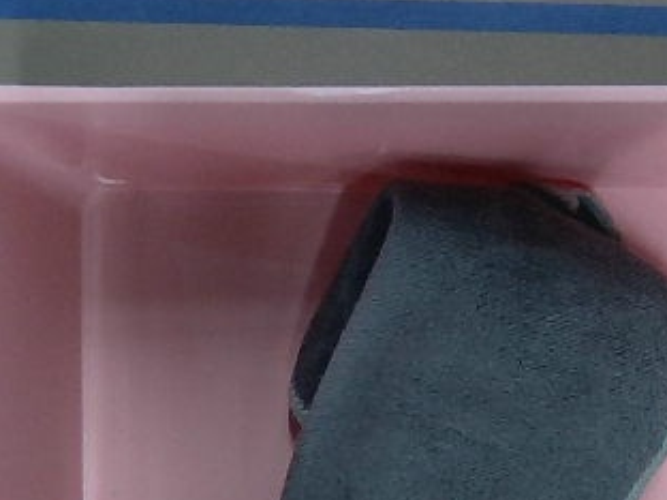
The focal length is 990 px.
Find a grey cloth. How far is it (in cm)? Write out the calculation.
Pixel: (497, 370)
Edge pixels: (295, 410), (639, 486)
Size in the image = √((639 - 295)² + (486 - 410)²) = 352 px
Actual size ≈ 11.3 cm
Distance from the camera = focal length × actual size / size in the image = 990 × 11.3 / 352 = 31.8 cm
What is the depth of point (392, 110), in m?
0.255
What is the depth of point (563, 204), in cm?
32.9
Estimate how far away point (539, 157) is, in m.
0.306
